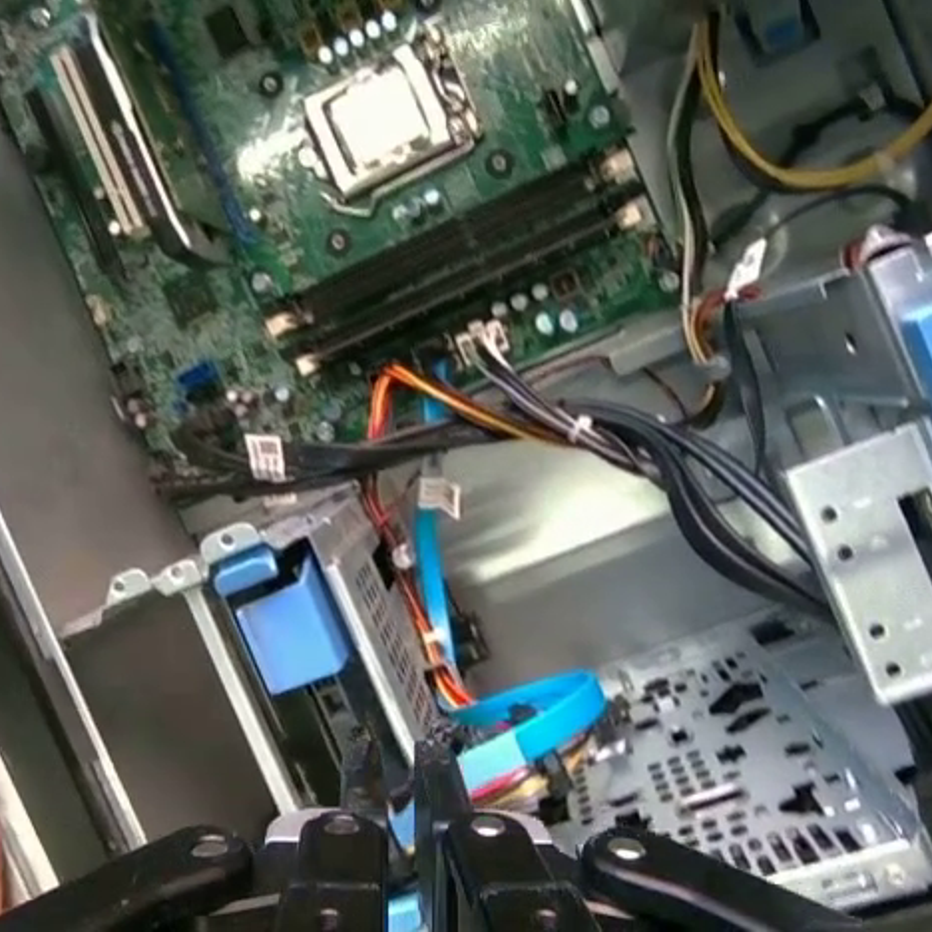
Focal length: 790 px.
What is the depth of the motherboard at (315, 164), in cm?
34.4
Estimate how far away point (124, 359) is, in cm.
35.8
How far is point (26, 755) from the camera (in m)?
0.21
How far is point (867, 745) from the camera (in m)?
0.23
